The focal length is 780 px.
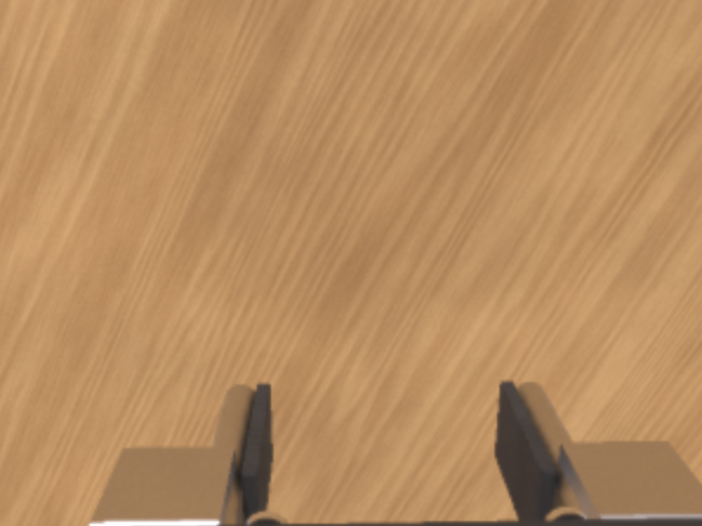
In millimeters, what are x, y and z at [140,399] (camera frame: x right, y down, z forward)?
(-52, 34, 191)

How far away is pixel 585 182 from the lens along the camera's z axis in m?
0.183

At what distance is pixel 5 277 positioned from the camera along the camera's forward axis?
6.98 inches

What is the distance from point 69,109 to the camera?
0.167 metres

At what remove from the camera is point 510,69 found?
0.173 m

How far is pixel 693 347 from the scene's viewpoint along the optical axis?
0.201m

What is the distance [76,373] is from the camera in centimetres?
18.7

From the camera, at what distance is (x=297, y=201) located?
0.584ft

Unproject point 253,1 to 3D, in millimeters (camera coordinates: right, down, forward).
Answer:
(-20, -53, 163)

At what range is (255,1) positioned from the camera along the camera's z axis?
0.163m

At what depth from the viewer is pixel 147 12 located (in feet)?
0.530
